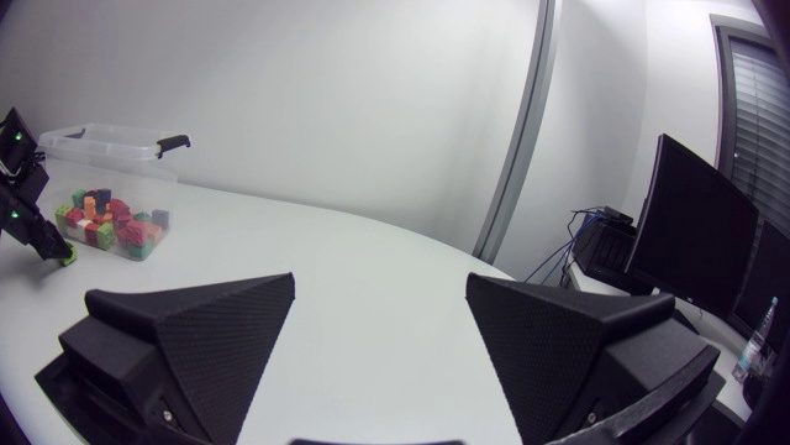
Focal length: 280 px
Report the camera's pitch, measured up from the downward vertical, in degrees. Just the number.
73
